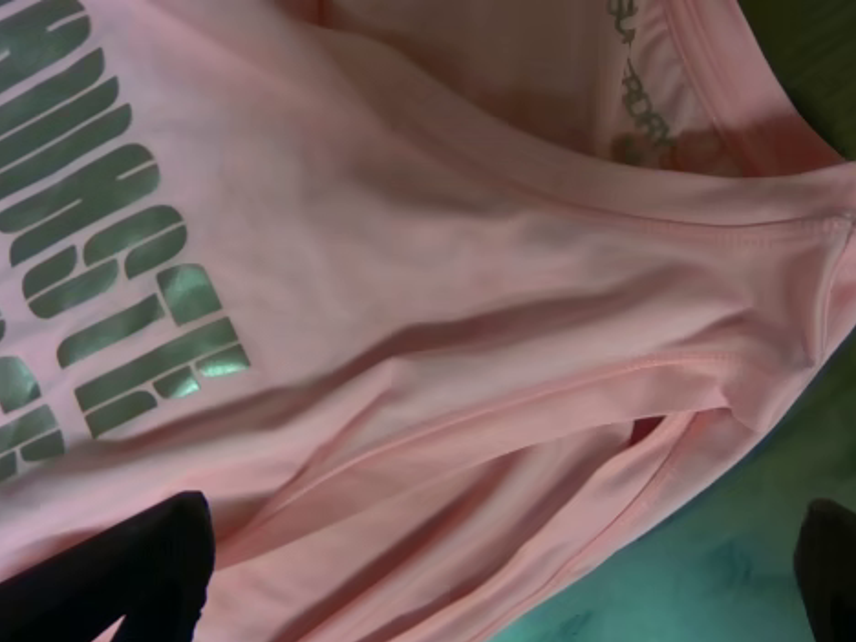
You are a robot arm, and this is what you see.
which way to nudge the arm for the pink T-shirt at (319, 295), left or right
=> left
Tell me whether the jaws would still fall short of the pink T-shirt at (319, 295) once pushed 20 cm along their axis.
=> no
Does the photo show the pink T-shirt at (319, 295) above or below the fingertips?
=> above
